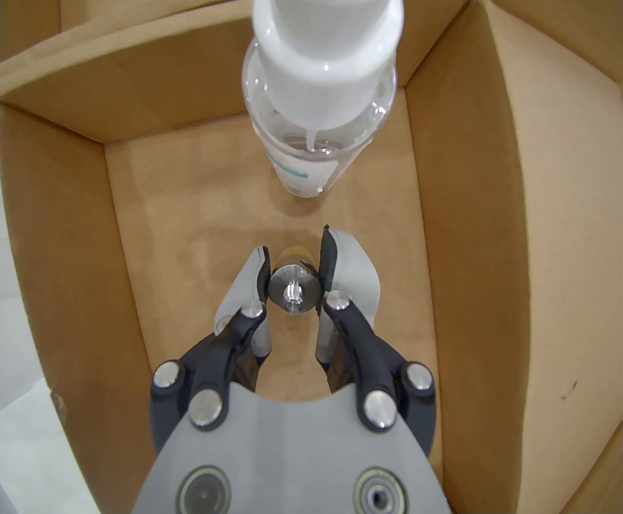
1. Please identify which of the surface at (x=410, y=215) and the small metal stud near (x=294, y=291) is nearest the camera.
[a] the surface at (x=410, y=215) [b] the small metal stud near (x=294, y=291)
[b]
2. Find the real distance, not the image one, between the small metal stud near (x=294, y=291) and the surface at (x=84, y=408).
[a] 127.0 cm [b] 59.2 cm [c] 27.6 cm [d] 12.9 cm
[d]
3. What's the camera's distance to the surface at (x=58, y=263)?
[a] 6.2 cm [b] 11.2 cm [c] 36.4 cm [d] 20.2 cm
[b]
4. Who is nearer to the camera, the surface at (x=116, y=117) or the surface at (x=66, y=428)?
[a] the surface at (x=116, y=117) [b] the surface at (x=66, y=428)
[b]
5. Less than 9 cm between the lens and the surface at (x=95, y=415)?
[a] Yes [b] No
[b]
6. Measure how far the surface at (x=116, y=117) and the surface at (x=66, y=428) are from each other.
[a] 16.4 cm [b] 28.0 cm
[a]
